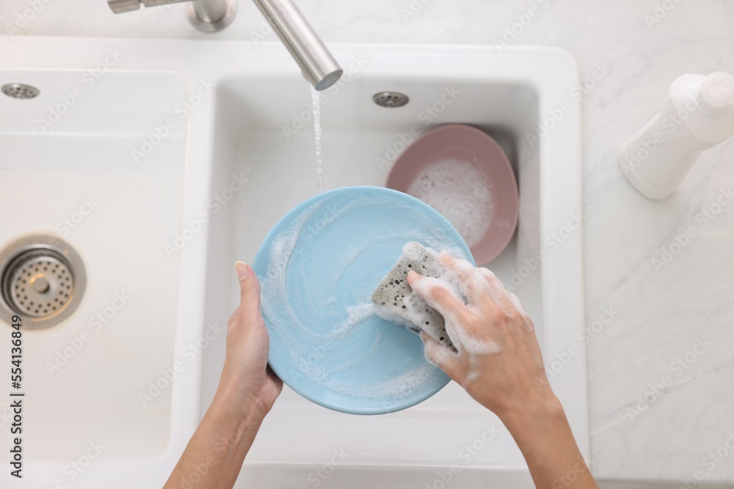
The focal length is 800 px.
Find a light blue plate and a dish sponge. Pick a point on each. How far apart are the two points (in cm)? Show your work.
Light blue plate: at (338, 299), depth ~ 72.8 cm
Dish sponge: at (407, 300), depth ~ 68.0 cm
Offset in the image plane ~ 6.1 cm
Depth offset = 72.8 - 68.0 = 4.8 cm
Total distance = sqrt(offset in the image plane**2 + depth offset**2) = sqrt(6.1**2 + 4.8**2) = 7.8 cm
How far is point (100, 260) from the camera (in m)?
0.888
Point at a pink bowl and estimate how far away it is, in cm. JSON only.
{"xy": [482, 163], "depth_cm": 94.2}
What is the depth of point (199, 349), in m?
0.775
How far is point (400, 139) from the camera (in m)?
0.958
